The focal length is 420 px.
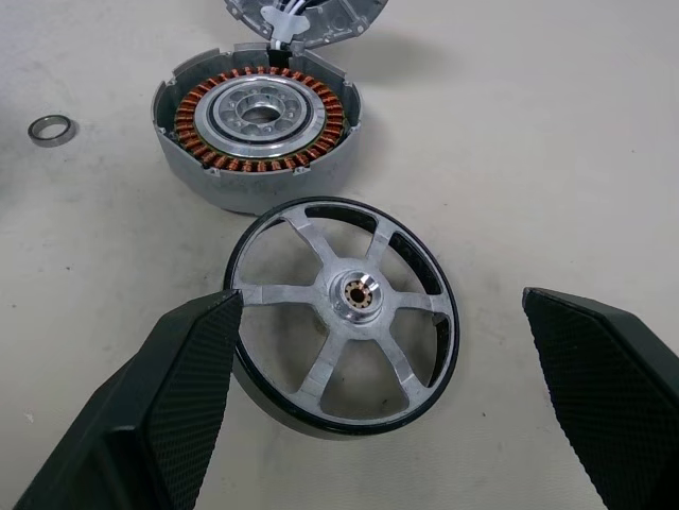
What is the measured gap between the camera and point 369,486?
0.432 ft

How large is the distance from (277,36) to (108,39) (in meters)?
0.124

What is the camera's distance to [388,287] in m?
0.145

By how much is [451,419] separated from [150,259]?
132mm

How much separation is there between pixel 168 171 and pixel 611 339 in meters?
0.190

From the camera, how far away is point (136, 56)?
0.818 ft

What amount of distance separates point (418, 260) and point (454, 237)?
0.104 ft

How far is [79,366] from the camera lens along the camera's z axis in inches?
5.79

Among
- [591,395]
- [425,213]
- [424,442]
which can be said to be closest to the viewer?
[591,395]

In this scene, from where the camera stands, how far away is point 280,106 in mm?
195

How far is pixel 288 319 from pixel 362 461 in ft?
0.185

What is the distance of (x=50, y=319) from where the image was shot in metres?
0.156

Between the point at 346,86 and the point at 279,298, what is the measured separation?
0.389ft

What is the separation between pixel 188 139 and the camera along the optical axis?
0.182m

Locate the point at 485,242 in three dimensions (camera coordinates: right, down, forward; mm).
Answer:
(65, -7, 187)

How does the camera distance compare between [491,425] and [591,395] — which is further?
[491,425]

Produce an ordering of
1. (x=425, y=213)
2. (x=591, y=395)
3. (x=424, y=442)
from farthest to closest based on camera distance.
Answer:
(x=425, y=213), (x=424, y=442), (x=591, y=395)

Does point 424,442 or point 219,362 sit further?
point 424,442

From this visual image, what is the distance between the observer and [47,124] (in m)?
0.213

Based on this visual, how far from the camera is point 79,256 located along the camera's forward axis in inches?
6.73

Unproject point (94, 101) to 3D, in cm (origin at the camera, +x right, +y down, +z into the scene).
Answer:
(-13.2, -8.5, 22.5)

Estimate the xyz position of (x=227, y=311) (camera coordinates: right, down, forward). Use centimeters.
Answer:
(-2.4, 1.1, 9.0)
